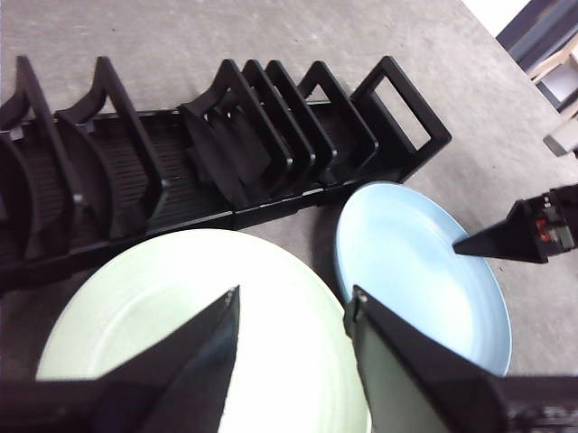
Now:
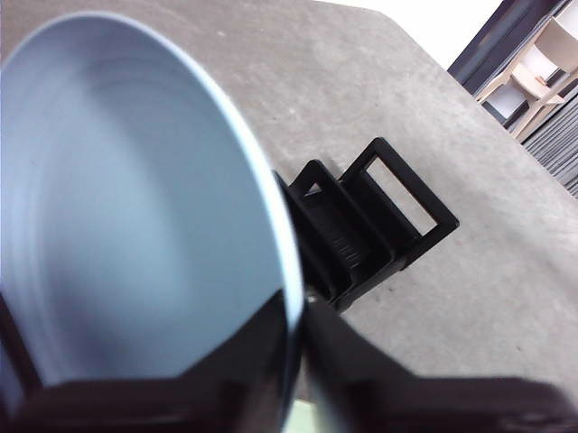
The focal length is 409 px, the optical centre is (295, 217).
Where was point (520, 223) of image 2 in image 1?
[531, 171]
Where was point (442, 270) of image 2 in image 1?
[437, 192]
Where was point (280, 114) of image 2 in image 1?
[302, 37]
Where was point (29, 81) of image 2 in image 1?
out of view
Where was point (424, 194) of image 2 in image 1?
[422, 110]
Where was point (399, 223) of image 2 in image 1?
[397, 138]
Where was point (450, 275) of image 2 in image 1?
[444, 198]
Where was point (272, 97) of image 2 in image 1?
[296, 22]
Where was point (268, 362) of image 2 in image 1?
on the gripper
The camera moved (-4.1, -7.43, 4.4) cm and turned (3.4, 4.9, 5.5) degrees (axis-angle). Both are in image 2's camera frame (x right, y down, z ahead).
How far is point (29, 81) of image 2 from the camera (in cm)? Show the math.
In image 1: out of view, so can't triangulate
Estimated depth ~ 18.9 cm
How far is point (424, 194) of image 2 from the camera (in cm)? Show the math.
In image 1: (422, 110)
Lens distortion: small
Without the rotation = (422, 110) rotated by (-3.4, -4.9, -5.5) degrees = (374, 128)
Disparity in y = 128 - 194 = -66 px
Pixels from centre = 128 - 217 = -89 px
Depth = (focal length * move down - pixels from centre * move ahead) / disparity = (409 * (-7.43) - (-89) * 4.4) / (-66) = (-3038.87 - (-391.6)) / (-66) = -2647.27 / (-66) = 40.1 cm
